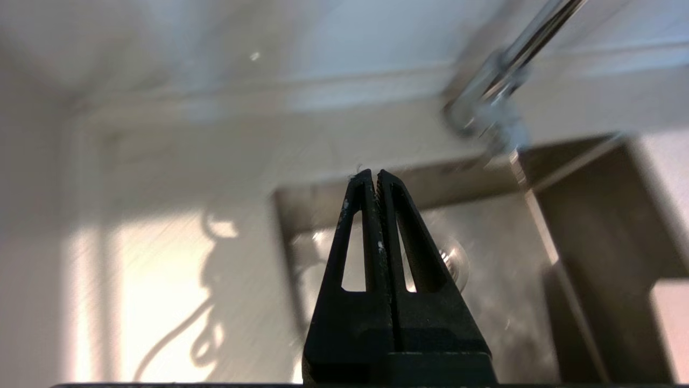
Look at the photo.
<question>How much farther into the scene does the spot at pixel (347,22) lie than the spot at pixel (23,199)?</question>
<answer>8.2 centimetres</answer>
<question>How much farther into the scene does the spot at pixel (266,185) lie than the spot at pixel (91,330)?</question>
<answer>9.7 centimetres</answer>
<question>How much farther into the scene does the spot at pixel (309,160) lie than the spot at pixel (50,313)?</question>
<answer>14.2 centimetres</answer>
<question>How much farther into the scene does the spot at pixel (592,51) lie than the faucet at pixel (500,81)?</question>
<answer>12.9 centimetres</answer>
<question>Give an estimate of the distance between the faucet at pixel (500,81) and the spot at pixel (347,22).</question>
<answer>17.6 centimetres</answer>
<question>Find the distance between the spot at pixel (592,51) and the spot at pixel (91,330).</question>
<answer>69.9 centimetres</answer>
